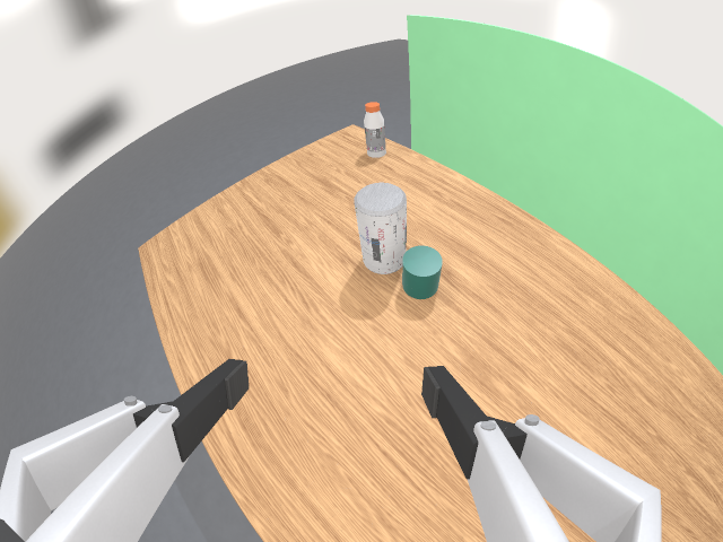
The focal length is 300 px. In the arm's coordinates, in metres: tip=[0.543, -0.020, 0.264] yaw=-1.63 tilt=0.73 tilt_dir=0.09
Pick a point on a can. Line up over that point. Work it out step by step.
Can: pixel (382, 226)
Spot straight below the gripper: (371, 436)
Error right in the image ≈ 0.022 m
Error up in the image ≈ 0.227 m
Image right, in the arm's axes = (cos(yaw), sin(yaw)) = (cos(-1.63), sin(-1.63)) = (-0.059, -0.998)
Image up, in the arm's axes = (-sin(yaw), cos(yaw)) = (0.998, -0.059)
Move = error right × image right + error up × image up = 0.022 × (-0.059, -0.998) + 0.227 × (0.998, -0.059) = (0.225, -0.035) m
Target = tip + move = (0.543, -0.020) + (0.225, -0.035) = (0.768, -0.055) m
Distance to move = √(0.225² + (-0.035)²) = 0.228 m
Lined up before the move (within 0.02 m)? 0.228 ≥ 0.02, so no
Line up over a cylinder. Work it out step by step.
Cylinder: pixel (421, 271)
Spot straight below the gripper: (371, 436)
Error right in the image ≈ 0.069 m
Error up in the image ≈ 0.190 m
Image right, in the arm's axes = (cos(yaw), sin(yaw)) = (cos(-1.63), sin(-1.63)) = (-0.059, -0.998)
Image up, in the arm's axes = (-sin(yaw), cos(yaw)) = (0.998, -0.059)
Move = error right × image right + error up × image up = 0.069 × (-0.059, -0.998) + 0.190 × (0.998, -0.059) = (0.186, -0.080) m
Target = tip + move = (0.543, -0.020) + (0.186, -0.080) = (0.729, -0.100) m
Distance to move = √(0.186² + (-0.080)²) = 0.202 m
Lined up before the move (within 0.02 m)? 0.202 ≥ 0.02, so no
